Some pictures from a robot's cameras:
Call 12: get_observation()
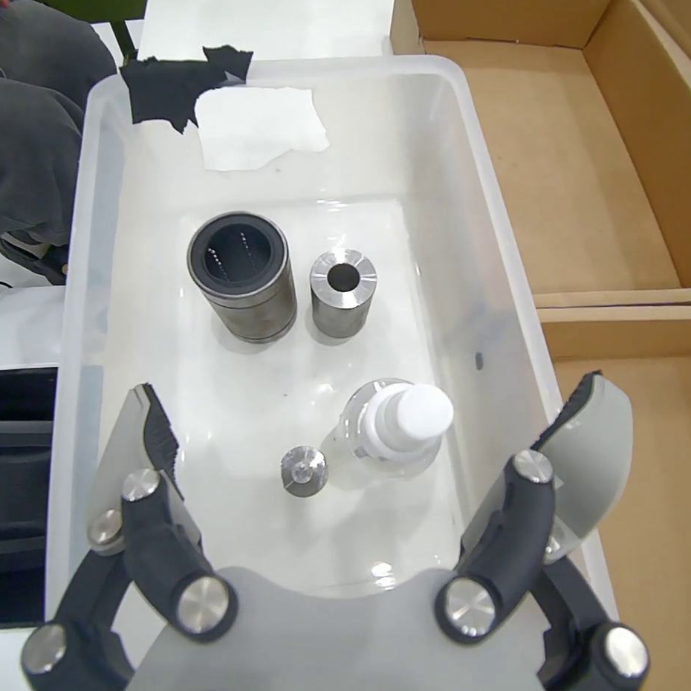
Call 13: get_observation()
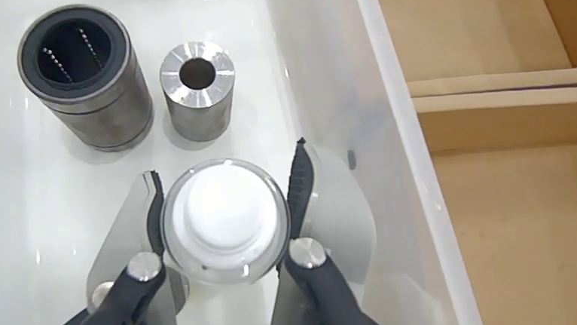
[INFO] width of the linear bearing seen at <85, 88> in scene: 0.05 meters
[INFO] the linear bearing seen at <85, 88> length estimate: 0.08 meters
